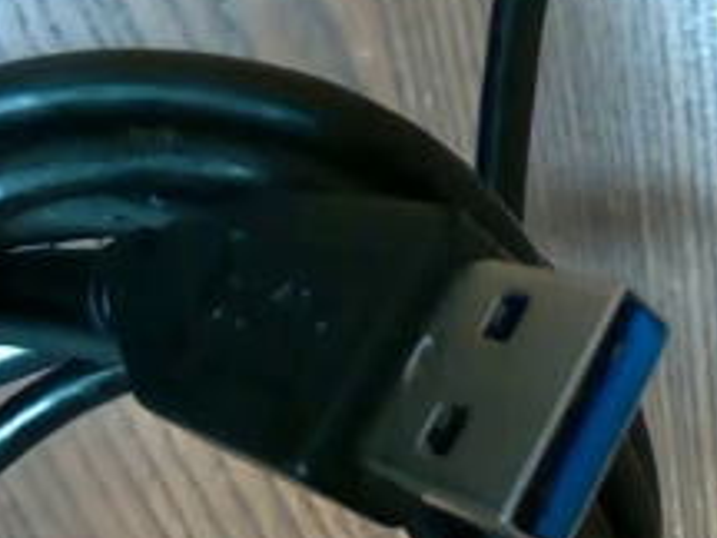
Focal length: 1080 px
From the lens, the surface at x=665, y=81 is about 23.1 cm away.
Depth-wise, of the surface at x=429, y=323 and the surface at x=589, y=254, the nearer is the surface at x=429, y=323.
The surface at x=114, y=31 lies at a distance from the surface at x=350, y=440 of about 17.5 cm.
Along the camera's viewing axis, the surface at x=114, y=31 is 24.2 cm out.
In camera coordinates, the surface at x=350, y=440 has a depth of 8.4 cm.
